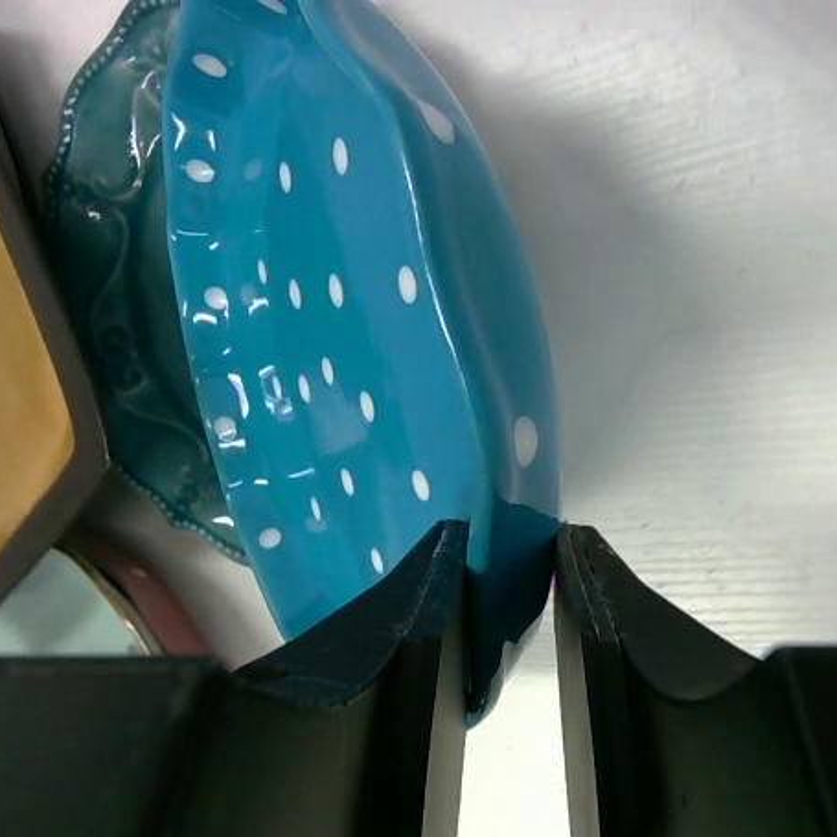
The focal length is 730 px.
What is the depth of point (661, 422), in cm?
22.4
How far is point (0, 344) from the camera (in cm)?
28.6
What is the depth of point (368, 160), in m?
0.16
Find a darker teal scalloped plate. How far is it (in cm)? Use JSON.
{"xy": [102, 313], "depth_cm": 28.0}
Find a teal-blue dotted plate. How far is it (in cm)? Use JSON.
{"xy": [319, 313], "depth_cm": 20.0}
